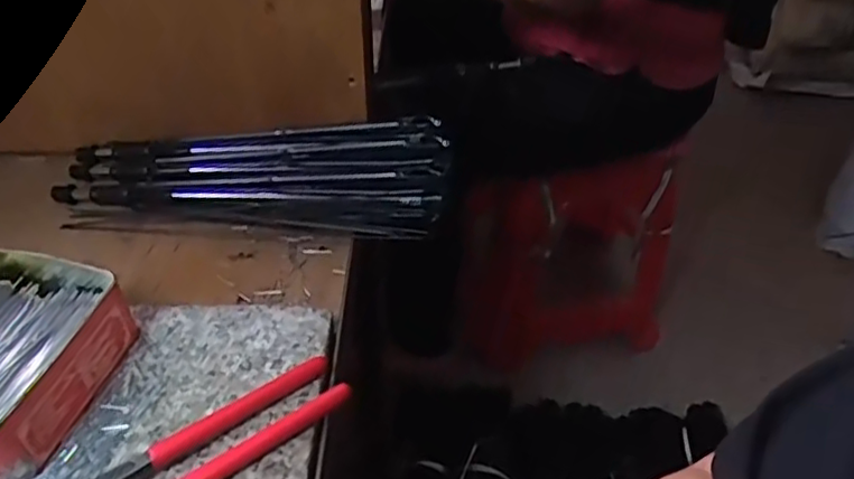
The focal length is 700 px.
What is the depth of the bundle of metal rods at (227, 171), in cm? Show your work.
Endpoints: (51, 189), (446, 186)
True size ≈ 31.6 cm
Size in pixels = √((446 - 51)² + (189 - 186)²) = 395 px
Depth = focal length · true size / size in pixels = 700 · 31.6 / 395 = 56.0 cm
